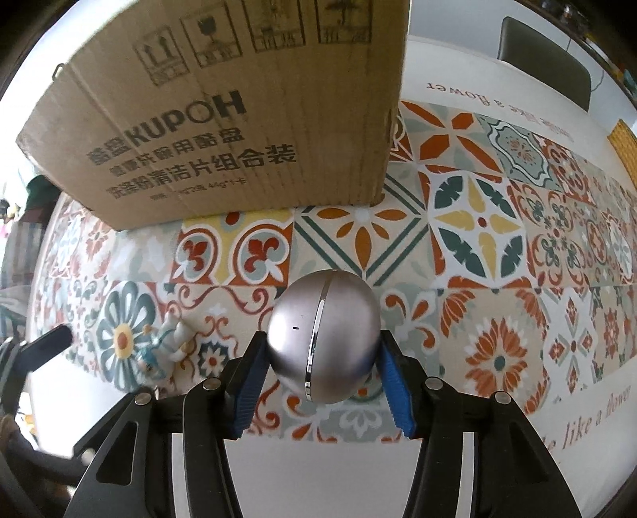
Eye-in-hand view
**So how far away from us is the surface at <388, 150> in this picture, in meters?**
Estimated at 0.105 meters.

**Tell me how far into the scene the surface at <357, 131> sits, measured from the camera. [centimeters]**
Roughly 9.4 centimeters.

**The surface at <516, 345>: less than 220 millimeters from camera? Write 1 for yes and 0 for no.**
1

